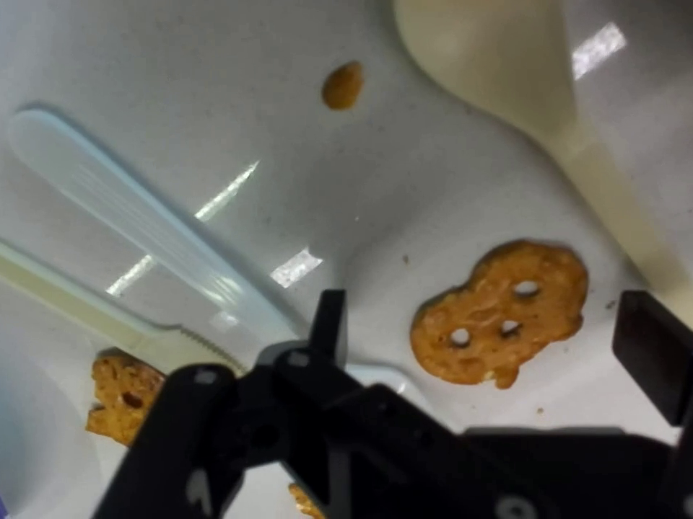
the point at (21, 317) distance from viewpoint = 7.1in
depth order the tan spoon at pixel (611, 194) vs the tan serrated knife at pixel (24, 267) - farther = the tan serrated knife
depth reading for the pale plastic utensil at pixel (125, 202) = 6.1in
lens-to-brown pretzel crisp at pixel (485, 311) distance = 6.5in
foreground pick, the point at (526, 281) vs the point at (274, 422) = the point at (274, 422)
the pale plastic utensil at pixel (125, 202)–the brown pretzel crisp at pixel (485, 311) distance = 4.4in
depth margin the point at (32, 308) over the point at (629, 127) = 1.6in
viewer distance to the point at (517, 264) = 6.2in
